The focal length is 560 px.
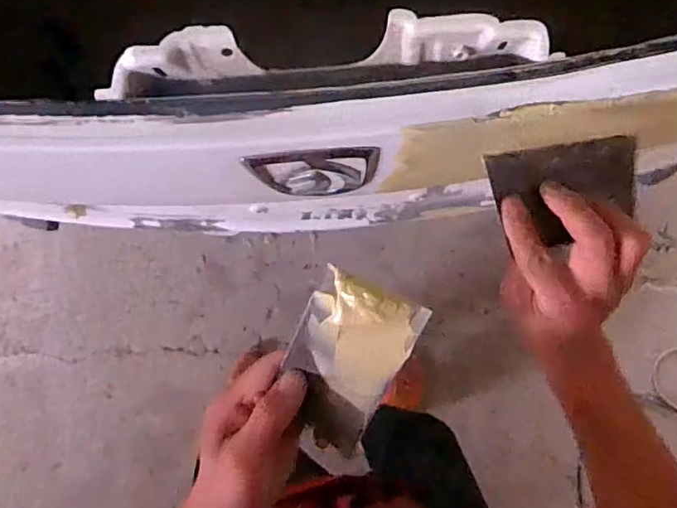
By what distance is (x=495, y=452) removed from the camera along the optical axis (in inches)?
60.76

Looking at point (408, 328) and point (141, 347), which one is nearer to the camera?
point (408, 328)

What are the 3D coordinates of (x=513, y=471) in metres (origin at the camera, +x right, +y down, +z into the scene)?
(0.482, 0.596, 1.507)

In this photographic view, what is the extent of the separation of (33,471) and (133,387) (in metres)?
0.34

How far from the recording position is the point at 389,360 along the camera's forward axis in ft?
1.24

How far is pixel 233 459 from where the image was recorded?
377mm

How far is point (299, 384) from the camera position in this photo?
0.40 metres

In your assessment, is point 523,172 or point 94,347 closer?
point 523,172

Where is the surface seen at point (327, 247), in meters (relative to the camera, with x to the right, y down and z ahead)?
(-0.028, -0.019, 1.618)

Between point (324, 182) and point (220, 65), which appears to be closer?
point (220, 65)

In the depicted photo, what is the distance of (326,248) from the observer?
161.7 centimetres

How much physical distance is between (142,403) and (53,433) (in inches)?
9.95

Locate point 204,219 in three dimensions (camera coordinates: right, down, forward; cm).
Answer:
(-20.8, -5.5, 89.5)

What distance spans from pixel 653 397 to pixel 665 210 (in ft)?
1.88

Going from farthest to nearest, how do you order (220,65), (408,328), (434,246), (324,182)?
(434,246), (324,182), (220,65), (408,328)

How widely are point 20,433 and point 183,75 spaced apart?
5.165 feet

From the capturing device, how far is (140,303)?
1.66 meters

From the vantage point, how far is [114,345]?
5.486 ft

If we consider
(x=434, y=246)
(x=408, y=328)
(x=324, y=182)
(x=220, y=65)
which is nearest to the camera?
(x=408, y=328)

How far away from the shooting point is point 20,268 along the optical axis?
1699mm

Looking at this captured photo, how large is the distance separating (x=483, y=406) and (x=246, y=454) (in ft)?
4.34

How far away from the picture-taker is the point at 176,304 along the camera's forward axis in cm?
165.6

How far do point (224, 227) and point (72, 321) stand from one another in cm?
99.4
